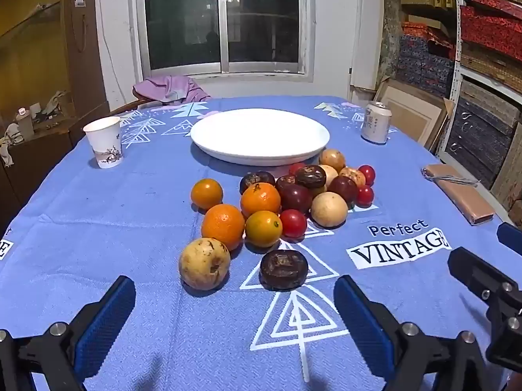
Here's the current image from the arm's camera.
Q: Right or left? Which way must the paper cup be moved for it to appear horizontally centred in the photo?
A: right
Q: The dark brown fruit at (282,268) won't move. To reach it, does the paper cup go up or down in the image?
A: down
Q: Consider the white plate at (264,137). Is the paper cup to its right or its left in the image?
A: left
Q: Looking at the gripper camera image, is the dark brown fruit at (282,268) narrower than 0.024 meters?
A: no
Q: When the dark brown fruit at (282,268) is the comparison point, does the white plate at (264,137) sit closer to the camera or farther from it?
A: farther
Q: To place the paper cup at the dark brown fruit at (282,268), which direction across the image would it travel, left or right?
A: right
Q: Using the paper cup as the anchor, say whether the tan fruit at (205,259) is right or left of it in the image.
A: right
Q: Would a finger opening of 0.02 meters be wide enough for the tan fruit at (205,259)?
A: no
